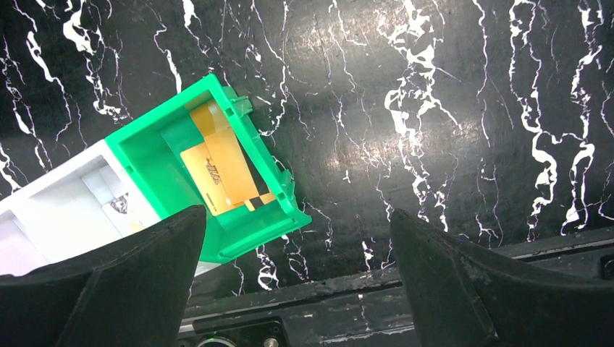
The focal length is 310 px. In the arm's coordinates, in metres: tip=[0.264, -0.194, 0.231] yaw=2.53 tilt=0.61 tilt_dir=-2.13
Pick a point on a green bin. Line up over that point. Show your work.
Green bin: pixel (148, 144)
Going straight down, the gripper lands at: (306, 142)
Gap right in the image ~ -0.162 m
Gap up in the image ~ 0.003 m
Image right, in the arm's axes = (cos(yaw), sin(yaw)) = (cos(2.53), sin(2.53)) = (-0.819, 0.574)
Image up, in the arm's axes = (-sin(yaw), cos(yaw)) = (-0.574, -0.819)
Move = gap right * image right + gap up * image up = -0.162 * (-0.819, 0.574) + 0.003 * (-0.574, -0.819) = (0.131, -0.095) m
New position = tip + move = (0.264, -0.194) + (0.131, -0.095) = (0.395, -0.289) m
Distance to move = sqrt(0.131**2 + (-0.095)**2) = 0.162 m
Lined up before moving (within 0.02 m)? 0.162 >= 0.02, so no
